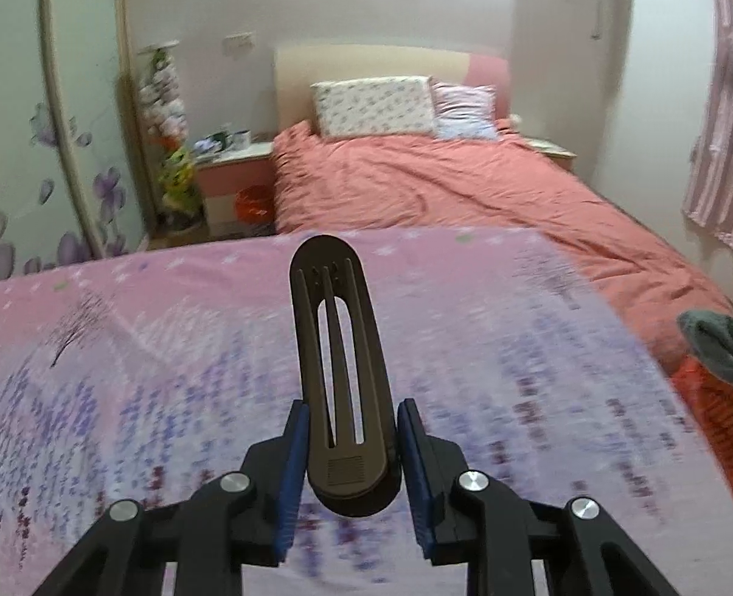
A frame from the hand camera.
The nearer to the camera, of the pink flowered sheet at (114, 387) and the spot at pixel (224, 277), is the pink flowered sheet at (114, 387).
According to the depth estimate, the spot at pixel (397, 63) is 187.5 cm from the camera.
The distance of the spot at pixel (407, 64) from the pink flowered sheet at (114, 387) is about 222.6 cm.
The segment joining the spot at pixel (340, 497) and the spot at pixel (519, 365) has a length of 25.4 cm.
